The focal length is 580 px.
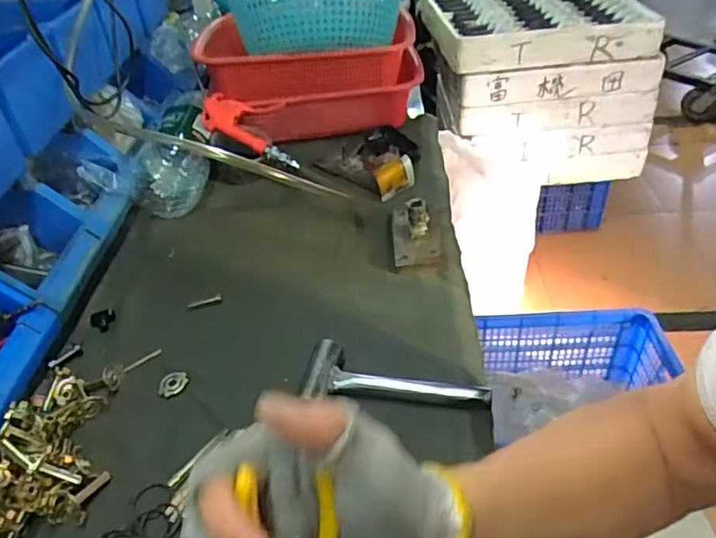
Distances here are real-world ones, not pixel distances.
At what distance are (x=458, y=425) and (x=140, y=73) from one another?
86.5 cm

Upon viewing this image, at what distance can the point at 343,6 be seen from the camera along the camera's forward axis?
81.8 centimetres

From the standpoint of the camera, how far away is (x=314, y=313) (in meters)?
0.644

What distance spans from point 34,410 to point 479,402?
43.0 cm

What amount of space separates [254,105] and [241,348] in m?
0.448

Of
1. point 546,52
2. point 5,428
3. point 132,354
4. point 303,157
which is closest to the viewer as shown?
point 5,428

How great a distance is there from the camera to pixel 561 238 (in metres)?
1.895

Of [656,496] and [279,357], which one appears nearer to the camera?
[656,496]

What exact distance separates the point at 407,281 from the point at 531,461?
1.138 feet

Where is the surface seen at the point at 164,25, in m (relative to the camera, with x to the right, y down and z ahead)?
(-0.368, -0.463, 1.094)

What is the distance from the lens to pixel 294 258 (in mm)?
716

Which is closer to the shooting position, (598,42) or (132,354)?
(132,354)

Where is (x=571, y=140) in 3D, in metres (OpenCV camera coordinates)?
(0.611, -0.368, 1.654)

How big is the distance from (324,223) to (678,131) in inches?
92.16

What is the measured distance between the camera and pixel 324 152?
3.268ft

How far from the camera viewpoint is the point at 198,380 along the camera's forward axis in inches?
23.58

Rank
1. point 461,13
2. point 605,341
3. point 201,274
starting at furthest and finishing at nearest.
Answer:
point 461,13
point 605,341
point 201,274

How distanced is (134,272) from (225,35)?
0.503 metres

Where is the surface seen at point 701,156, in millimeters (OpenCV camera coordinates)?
(1443, -474, 2433)

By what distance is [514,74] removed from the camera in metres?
1.524

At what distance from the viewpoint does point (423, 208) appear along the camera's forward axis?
700mm

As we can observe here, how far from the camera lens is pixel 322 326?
629 mm

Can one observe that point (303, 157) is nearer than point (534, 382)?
Yes
